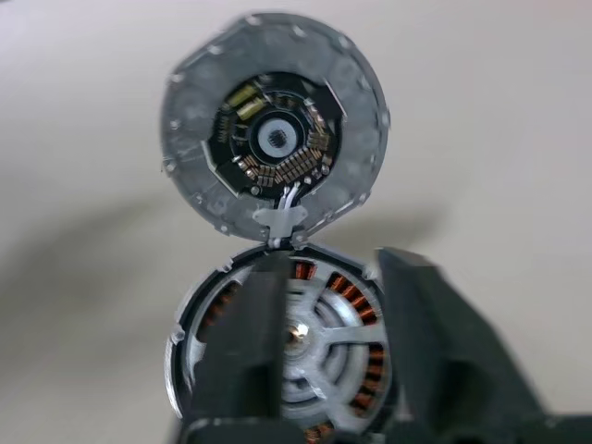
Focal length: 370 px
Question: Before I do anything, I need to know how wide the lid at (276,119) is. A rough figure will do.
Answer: Approximately 7 centimetres.

